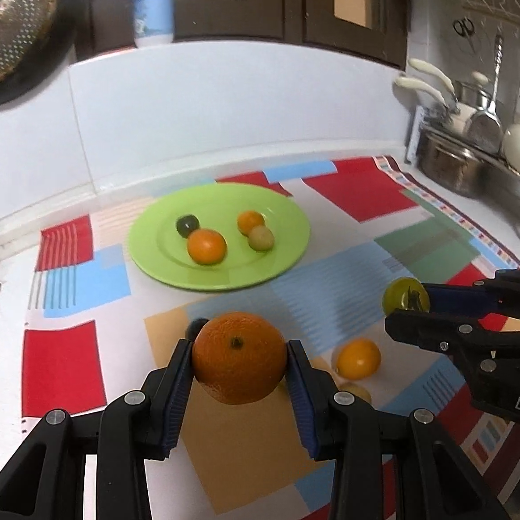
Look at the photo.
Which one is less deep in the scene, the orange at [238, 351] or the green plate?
the orange
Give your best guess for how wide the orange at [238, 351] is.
about 3.7 cm
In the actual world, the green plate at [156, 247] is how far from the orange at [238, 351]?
about 23.6 cm
